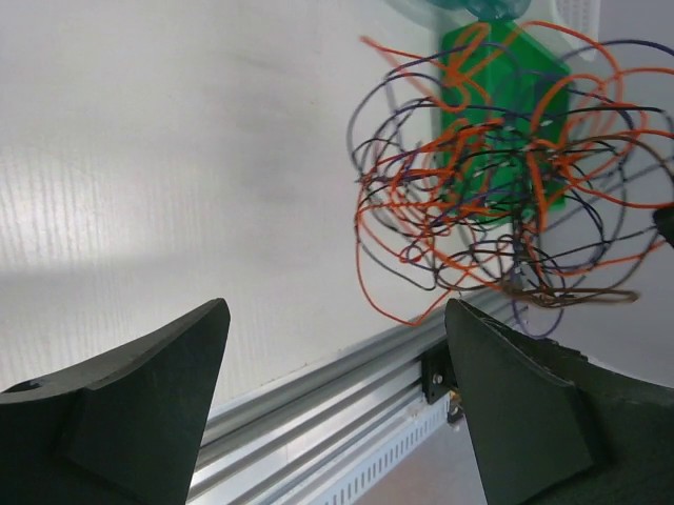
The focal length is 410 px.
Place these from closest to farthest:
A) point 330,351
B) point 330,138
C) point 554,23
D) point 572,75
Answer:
point 330,138
point 330,351
point 554,23
point 572,75

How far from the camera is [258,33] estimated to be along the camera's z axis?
0.295m

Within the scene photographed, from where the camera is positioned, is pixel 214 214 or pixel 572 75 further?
pixel 572 75

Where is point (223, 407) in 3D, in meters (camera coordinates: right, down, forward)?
(-0.075, 0.106, 0.307)

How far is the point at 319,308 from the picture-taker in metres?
0.372

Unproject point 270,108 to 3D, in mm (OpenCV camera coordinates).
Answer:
(-41, -116, 308)

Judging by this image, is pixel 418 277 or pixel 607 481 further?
pixel 418 277

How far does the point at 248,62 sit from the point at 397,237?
0.236 m

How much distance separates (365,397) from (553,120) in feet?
2.082

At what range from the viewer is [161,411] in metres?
0.096

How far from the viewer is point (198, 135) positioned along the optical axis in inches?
10.67

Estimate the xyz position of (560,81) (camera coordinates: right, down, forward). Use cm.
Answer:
(39.5, -30.5, 67.0)

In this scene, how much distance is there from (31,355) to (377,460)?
0.367 m

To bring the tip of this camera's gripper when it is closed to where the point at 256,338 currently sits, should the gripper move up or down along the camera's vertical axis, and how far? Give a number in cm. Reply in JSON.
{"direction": "down", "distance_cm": 4.0}

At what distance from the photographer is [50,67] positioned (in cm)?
21.2

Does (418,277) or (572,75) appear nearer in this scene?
(418,277)

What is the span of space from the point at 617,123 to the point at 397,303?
1.871 feet

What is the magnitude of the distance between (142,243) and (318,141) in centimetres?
16.8

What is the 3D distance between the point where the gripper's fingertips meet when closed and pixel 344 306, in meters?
0.249

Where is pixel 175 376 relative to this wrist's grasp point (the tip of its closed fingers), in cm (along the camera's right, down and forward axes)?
(-3.6, 1.1, -4.6)

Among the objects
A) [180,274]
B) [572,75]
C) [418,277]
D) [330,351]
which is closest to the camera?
[180,274]

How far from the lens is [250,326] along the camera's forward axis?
31.6 centimetres

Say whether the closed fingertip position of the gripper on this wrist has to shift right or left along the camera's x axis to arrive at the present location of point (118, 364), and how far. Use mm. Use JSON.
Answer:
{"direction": "left", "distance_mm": 42}

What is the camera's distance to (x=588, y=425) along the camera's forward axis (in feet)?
0.204

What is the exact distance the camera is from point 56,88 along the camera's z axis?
0.704 feet

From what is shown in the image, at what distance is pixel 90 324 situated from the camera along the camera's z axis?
0.236m

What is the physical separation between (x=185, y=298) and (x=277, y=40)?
202mm
